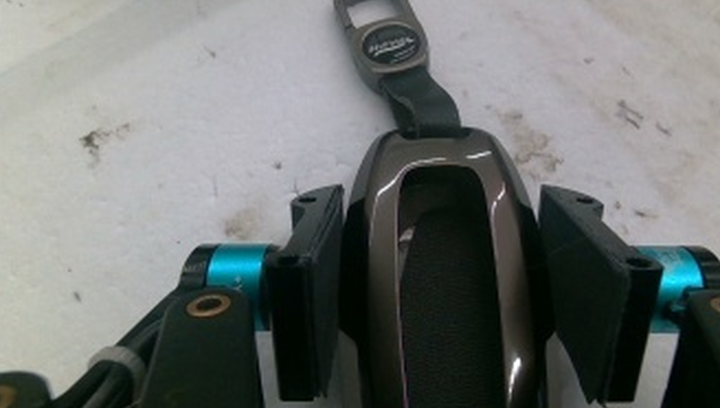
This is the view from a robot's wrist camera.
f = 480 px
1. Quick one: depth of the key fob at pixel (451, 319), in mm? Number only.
89
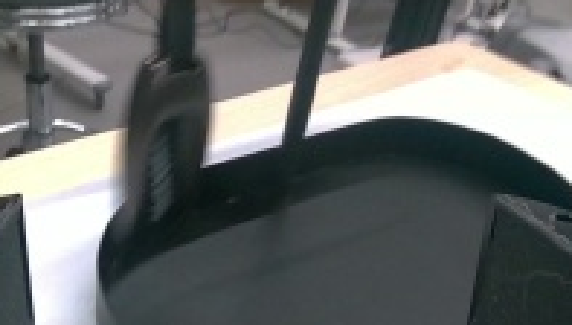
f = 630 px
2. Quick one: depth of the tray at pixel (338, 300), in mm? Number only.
321
